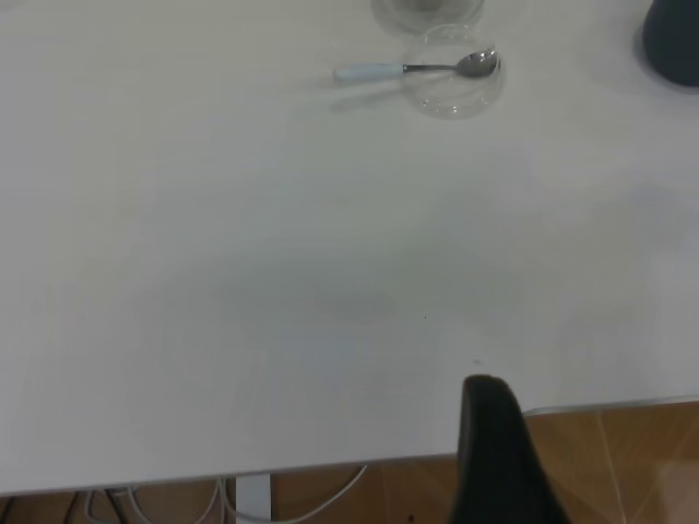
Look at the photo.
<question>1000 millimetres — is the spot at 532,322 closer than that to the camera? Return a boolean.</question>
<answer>True</answer>
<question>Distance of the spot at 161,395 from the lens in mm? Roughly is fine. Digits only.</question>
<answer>469</answer>
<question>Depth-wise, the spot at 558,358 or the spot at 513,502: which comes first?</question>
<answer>spot at 513,502</answer>
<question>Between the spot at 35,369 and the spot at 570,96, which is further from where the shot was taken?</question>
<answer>spot at 570,96</answer>
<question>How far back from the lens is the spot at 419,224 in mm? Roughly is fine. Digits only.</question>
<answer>518</answer>
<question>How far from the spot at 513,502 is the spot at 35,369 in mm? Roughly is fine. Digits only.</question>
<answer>472</answer>
